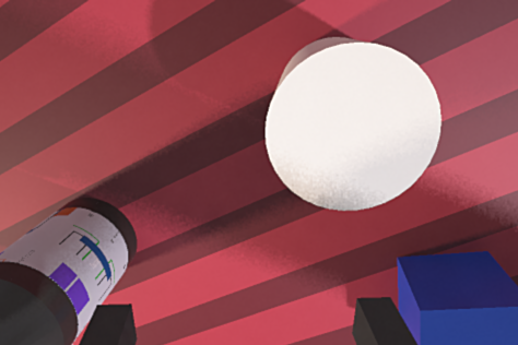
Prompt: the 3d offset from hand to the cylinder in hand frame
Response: 3.3 centimeters to the right, 7.5 centimeters up and 0.1 centimeters forward from the fingertips.

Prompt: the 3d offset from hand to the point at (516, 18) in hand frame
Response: 12.3 centimeters to the right, 10.5 centimeters up and 7.0 centimeters forward from the fingertips.

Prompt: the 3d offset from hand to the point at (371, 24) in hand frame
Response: 6.1 centimeters to the right, 10.2 centimeters up and 8.1 centimeters forward from the fingertips.

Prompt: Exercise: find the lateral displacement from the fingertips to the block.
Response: Estimate: 10.3 centimeters to the right.

